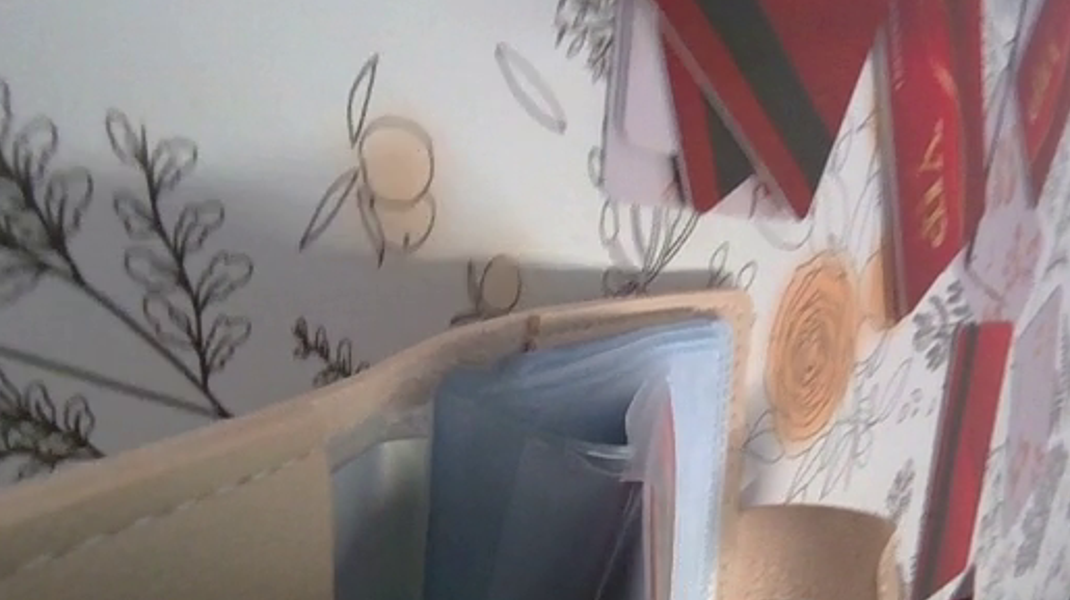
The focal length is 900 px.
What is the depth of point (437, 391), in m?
0.098
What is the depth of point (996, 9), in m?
0.221
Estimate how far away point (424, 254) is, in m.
0.098
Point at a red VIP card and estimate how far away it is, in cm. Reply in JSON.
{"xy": [979, 341], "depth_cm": 26.5}
